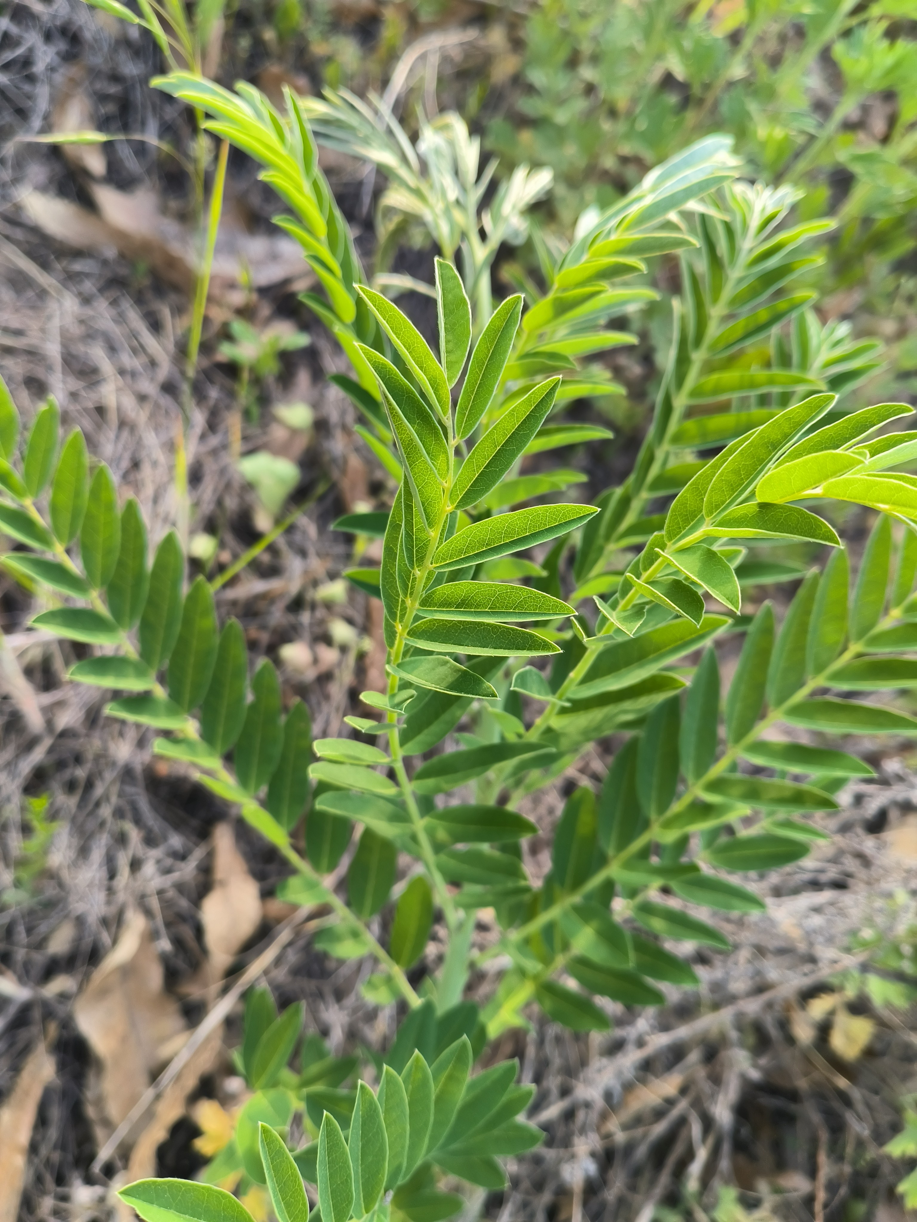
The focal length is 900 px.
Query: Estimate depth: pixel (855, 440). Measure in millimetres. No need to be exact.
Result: Maybe 152 millimetres.
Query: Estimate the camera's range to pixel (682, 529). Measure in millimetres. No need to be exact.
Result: Somewhere near 168 millimetres.
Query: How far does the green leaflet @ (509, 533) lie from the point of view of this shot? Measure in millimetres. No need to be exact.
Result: Somewhere near 159 millimetres.
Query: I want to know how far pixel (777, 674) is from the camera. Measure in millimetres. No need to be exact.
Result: Roughly 233 millimetres from the viewpoint.
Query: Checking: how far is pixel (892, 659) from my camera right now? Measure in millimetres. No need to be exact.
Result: Pixel (892, 659) sits about 213 millimetres away.
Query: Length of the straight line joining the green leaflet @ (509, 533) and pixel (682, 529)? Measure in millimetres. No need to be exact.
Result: Around 34 millimetres.
